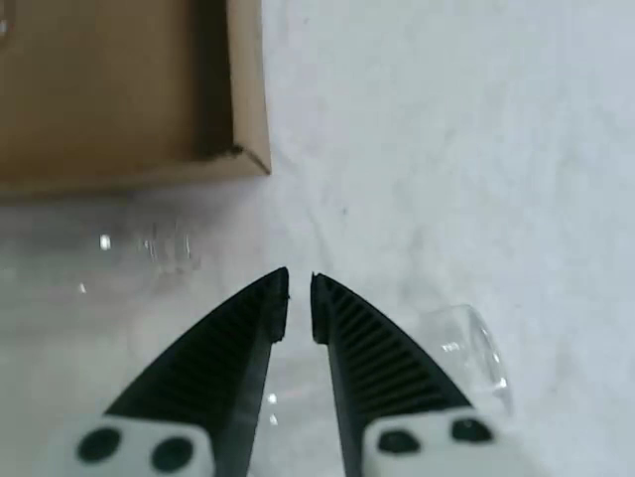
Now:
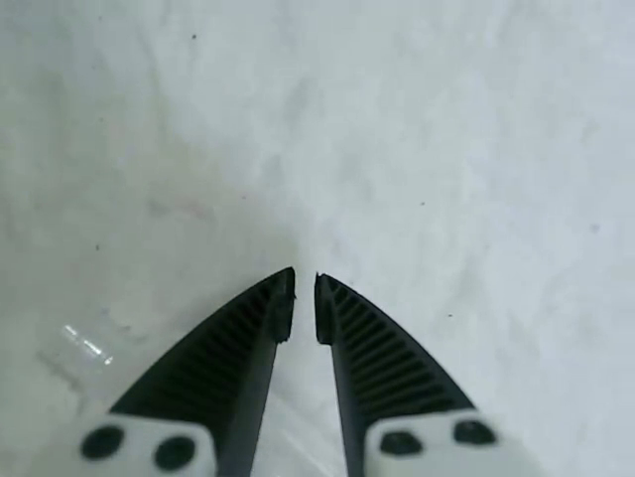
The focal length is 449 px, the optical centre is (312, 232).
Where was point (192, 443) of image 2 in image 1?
on the gripper
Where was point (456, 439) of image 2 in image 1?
on the gripper
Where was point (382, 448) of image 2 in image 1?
on the gripper
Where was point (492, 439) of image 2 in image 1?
on the gripper
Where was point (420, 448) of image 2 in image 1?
on the gripper
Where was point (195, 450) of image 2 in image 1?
on the gripper
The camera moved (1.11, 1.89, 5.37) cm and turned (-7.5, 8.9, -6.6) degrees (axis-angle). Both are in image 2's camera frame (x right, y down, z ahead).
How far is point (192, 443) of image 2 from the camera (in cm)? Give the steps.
Same point in image 1: it moves with the camera, so can't triangulate
Depth ≈ 7.4 cm
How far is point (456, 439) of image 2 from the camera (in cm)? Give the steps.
Same point in image 1: it moves with the camera, so can't triangulate
Depth ≈ 7.6 cm
